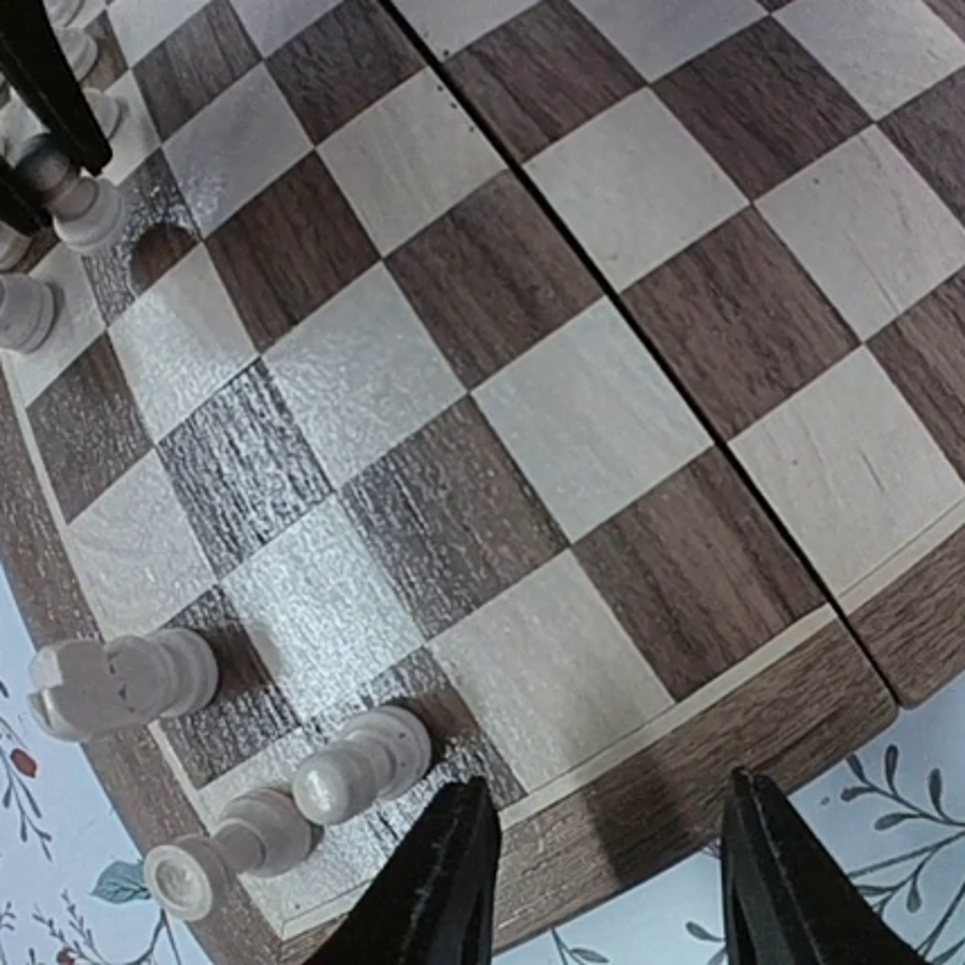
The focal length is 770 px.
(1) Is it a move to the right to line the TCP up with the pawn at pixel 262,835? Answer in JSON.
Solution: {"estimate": false}
